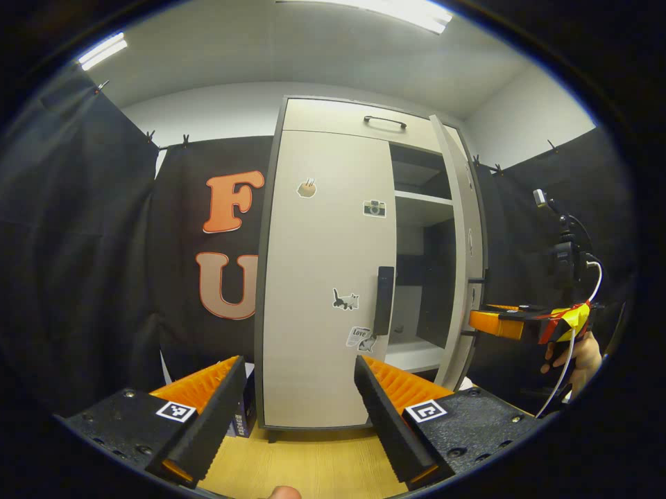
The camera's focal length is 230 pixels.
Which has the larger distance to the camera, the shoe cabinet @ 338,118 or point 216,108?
Point 216,108
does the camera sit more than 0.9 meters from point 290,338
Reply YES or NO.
NO
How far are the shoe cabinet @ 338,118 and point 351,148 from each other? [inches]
Approximately 4.8 inches
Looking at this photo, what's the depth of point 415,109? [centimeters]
Approximately 174.3 centimeters
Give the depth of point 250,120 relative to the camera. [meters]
Approximately 1.174 meters
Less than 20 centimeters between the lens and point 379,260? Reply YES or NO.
NO
